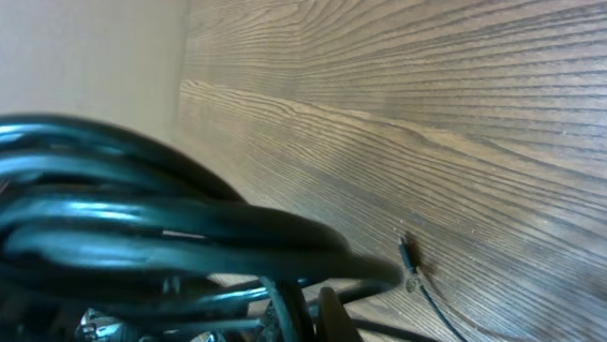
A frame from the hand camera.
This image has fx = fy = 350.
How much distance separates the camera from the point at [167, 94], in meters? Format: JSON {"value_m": 0.841}
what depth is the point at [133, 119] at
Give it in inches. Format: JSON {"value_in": 32.2}
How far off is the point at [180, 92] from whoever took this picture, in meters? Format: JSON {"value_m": 0.835}
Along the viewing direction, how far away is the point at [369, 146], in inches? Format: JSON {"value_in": 13.3}
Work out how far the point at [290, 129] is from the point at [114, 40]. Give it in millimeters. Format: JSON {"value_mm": 543}
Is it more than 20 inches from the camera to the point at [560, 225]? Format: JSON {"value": false}
